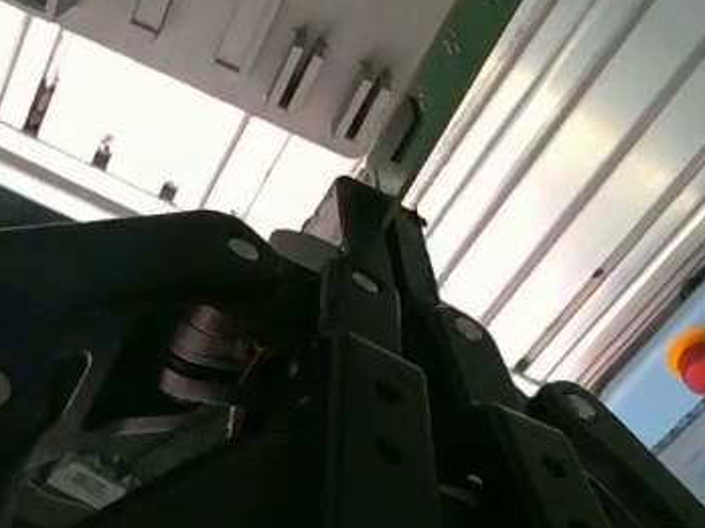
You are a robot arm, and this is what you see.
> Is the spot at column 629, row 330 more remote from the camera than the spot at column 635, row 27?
yes
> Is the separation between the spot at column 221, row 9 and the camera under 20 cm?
no
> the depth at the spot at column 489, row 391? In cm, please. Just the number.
11.7
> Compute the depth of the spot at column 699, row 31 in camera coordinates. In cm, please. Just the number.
39.6
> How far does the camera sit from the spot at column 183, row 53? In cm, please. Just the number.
39.2
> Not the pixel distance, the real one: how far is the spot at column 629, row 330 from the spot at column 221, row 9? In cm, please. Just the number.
30.0
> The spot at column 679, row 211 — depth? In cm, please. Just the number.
44.5
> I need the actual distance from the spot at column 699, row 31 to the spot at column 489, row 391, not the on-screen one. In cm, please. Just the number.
34.2
